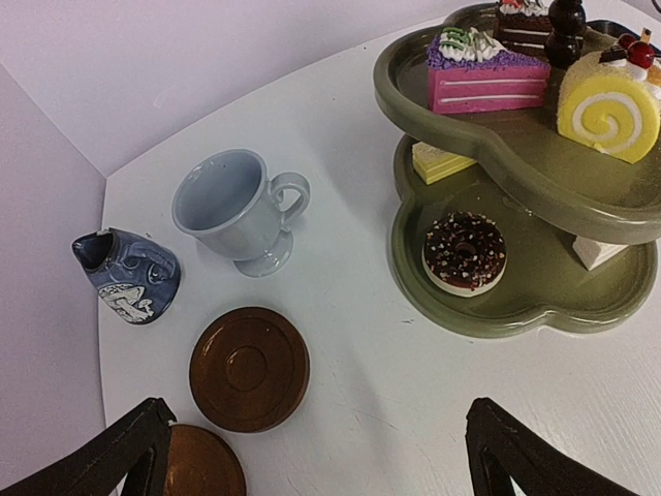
Measured from the camera, the green tiered stand at <537, 284> is 244mm away.
To be level with the brown coaster at <249, 368>, the gripper must still advance 145mm.
The TCP must translate sideways to align with the green tiered stand at <537, 284>, by 173mm to the right.
Compared with the jaws, the brown coaster at <249, 368> is off to the left.
